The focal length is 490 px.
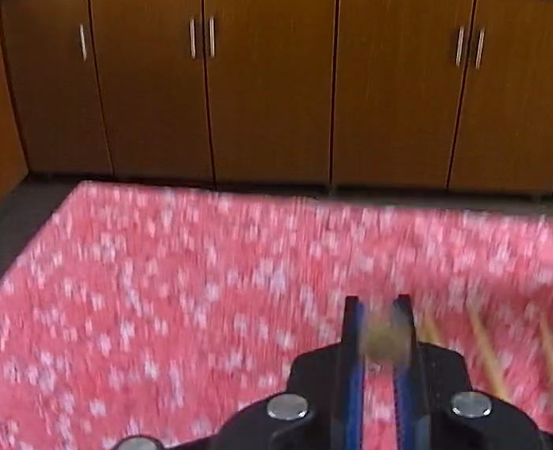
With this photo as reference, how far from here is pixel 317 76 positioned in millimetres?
1372

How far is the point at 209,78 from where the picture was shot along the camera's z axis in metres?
1.42

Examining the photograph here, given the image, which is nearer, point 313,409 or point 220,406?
point 313,409

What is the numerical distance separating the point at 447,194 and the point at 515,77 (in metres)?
0.47

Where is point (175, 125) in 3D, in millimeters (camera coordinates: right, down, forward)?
(-332, -314, 1531)

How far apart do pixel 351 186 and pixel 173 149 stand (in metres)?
0.61

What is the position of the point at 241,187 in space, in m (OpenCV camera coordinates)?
(-0.119, -0.124, 1.651)

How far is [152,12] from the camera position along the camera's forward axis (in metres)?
1.32

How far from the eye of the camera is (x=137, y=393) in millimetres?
288

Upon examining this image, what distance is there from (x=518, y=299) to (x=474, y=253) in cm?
6.0

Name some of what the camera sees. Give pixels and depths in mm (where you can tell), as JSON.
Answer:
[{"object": "red floral tablecloth", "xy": [140, 350], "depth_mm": 316}, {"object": "bamboo chopstick", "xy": [383, 346]}]

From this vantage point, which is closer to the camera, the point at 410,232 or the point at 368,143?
the point at 410,232

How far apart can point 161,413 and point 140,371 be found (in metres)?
0.04

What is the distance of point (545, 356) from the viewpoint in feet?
0.95

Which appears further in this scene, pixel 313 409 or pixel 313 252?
pixel 313 252

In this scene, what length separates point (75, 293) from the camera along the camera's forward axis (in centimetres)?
36.1

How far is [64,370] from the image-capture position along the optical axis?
300 millimetres

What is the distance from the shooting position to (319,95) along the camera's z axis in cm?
140.8
